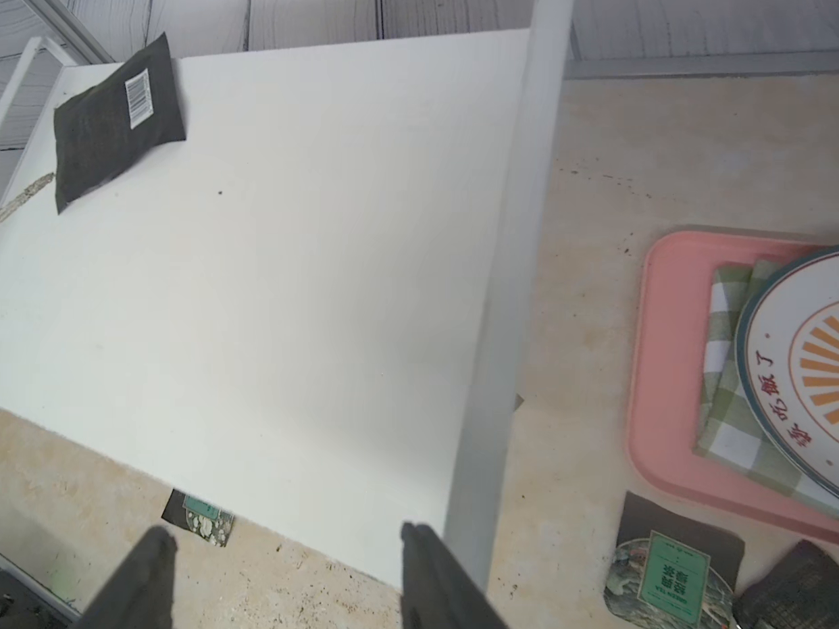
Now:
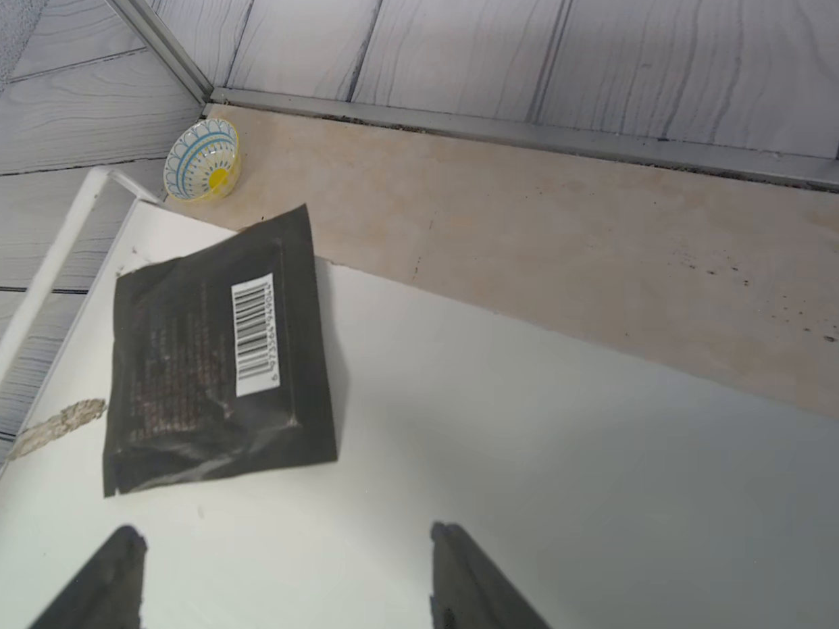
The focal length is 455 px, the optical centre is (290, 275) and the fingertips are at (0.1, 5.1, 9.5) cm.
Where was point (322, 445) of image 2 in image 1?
[177, 133]
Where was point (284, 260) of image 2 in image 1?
[153, 61]
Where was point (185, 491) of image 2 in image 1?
[106, 188]
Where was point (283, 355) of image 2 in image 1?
[155, 101]
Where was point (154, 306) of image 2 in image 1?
[80, 109]
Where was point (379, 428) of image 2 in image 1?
[210, 113]
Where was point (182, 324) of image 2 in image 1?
[97, 111]
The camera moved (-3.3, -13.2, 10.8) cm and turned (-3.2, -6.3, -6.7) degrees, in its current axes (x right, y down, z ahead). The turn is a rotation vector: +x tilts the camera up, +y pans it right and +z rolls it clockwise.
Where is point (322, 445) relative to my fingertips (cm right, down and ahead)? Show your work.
Same point in image 1: (177, 133)
Lens distortion: small, but non-square pixels can throw off triangulation
Depth by eye: about 12.8 cm
Right of the camera: about 0.9 cm
Down from the camera: about 4.4 cm
From the fingertips = (right, down, depth) - fingertips = (0.9, 4.4, 12.8) - (0.1, 5.1, 9.5) = (0.8, -0.7, 3.3) cm
Between the fingers? no
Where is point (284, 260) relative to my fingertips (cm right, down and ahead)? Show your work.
Same point in image 1: (153, 61)
Lens distortion: small, but non-square pixels can throw off triangulation
Depth by eye: about 15.1 cm
Right of the camera = (x - centre x) * depth / focal length = (284 - 290) * 15.1 / 455 = -0.2 cm
Down from the camera = (y - centre y) * depth / focal length = (260 - 275) * 15.1 / 455 = -0.5 cm
From the fingertips = (right, down, depth) - fingertips = (-0.2, -0.5, 15.1) - (0.1, 5.1, 9.5) = (-0.3, -5.6, 5.6) cm
Between the fingers? no
